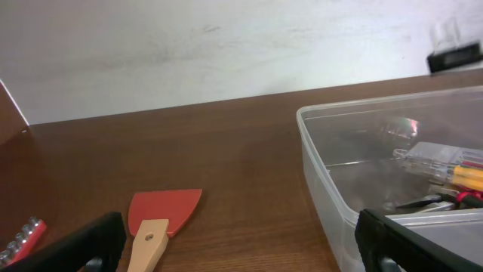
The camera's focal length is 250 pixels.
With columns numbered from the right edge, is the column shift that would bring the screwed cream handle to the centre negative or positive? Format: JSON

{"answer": "negative"}

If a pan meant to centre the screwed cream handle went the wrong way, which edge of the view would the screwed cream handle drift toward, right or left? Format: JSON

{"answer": "left"}

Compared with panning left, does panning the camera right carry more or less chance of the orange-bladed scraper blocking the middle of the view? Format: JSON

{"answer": "less"}

